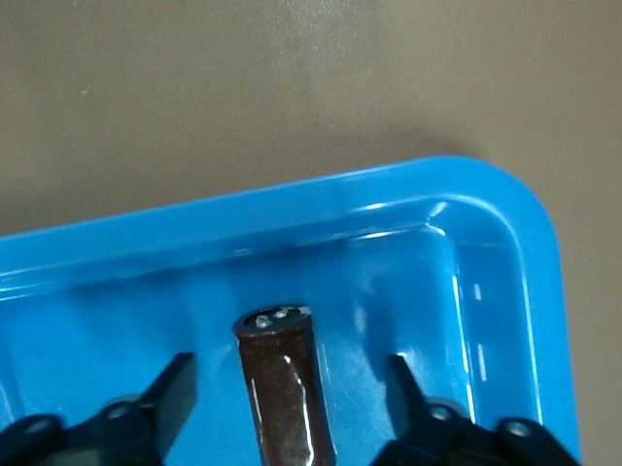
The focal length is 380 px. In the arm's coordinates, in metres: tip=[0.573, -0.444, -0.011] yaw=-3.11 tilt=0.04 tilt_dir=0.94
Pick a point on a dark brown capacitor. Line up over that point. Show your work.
Dark brown capacitor: pixel (284, 388)
Going straight down, the gripper lands at: (290, 379)
Offset right in the image ≈ 0.001 m
Offset up in the image ≈ 0.013 m (measured in the arm's xy plane; from this camera angle, the point appears below the landing spot)
Image right, in the arm's axes = (cos(yaw), sin(yaw)) = (cos(-3.11), sin(-3.11)) = (-1.000, -0.032)
Image up, in the arm's axes = (-sin(yaw), cos(yaw)) = (0.032, -1.000)
Move = offset right × image right + offset up × image up = 0.001 × (-1.000, -0.032) + 0.013 × (0.032, -1.000) = (-0.001, -0.013) m
Goal = tip + move = (0.573, -0.444) + (-0.001, -0.013) = (0.572, -0.457) m
Length of the move = √((-0.001)² + (-0.013)²) = 0.013 m
Lined up before moving (within 0.02 m)? 0.013 < 0.02, so yes
